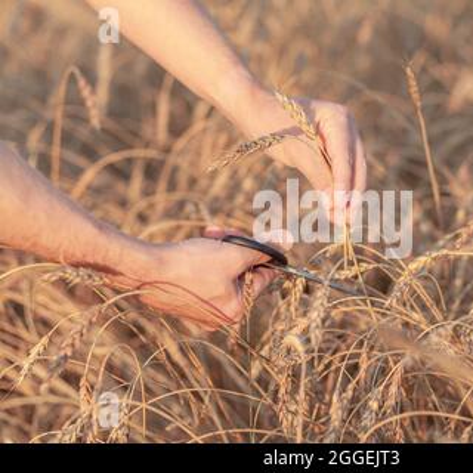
The object referred to as the cut wheat ear at (272,138) is roughly 0.3 ft long.
The distance separating the cut wheat ear at (272,138) and the scissors at (284,265) is roughly 0.5 ft.
The scene depth at the scissors is 4.6 ft.
